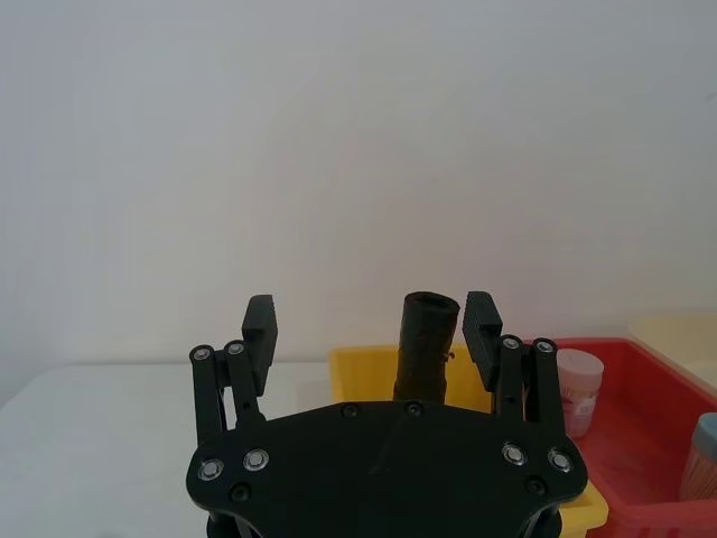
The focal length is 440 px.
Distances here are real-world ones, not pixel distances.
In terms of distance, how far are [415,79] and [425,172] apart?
0.106m

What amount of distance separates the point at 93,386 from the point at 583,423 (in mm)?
590

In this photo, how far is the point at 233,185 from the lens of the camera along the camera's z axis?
53.1 centimetres

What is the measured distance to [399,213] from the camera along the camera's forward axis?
544 mm

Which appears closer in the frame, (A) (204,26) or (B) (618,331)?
(A) (204,26)

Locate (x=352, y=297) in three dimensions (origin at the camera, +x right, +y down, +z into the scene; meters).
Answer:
(-0.007, 0.036, 0.584)

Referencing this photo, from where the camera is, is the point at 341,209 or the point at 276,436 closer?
the point at 276,436

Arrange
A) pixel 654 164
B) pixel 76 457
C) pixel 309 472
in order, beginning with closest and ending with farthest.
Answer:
pixel 309 472 → pixel 76 457 → pixel 654 164

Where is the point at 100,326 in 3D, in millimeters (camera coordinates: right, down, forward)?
(-343, 75, 583)

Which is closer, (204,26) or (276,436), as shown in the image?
(276,436)

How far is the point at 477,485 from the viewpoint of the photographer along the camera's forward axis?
0.330ft

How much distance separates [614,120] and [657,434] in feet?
1.249

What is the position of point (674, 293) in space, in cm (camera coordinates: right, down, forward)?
(47.2, 3.4, 64.9)

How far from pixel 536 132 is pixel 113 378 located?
627mm

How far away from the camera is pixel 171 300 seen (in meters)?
0.579

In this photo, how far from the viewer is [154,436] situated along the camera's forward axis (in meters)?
0.484

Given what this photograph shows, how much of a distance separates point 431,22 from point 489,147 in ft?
0.513

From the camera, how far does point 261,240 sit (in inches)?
21.88

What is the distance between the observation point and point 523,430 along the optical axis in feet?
0.376

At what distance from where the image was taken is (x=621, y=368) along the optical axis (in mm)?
574

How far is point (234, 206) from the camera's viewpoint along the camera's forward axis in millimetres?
541

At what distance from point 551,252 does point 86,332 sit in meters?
0.634

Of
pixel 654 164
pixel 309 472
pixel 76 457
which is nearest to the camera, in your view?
pixel 309 472
